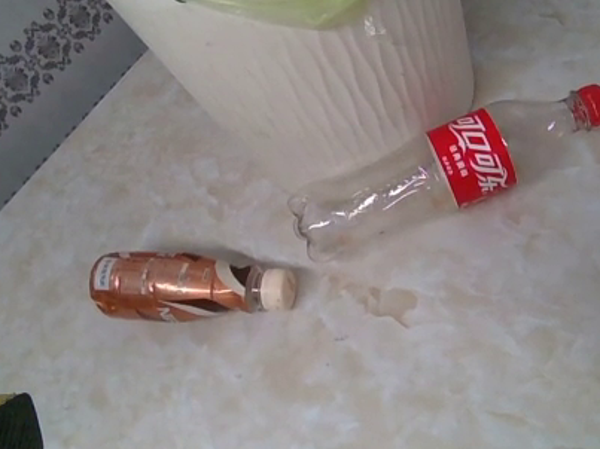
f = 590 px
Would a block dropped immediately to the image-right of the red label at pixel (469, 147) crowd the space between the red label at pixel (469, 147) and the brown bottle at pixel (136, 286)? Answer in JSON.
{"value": "no"}
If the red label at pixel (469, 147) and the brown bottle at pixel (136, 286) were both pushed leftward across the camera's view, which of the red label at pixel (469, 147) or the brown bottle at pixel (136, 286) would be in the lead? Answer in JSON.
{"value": "the brown bottle"}
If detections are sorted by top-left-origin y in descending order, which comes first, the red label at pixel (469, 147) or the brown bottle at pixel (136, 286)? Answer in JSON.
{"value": "the brown bottle"}
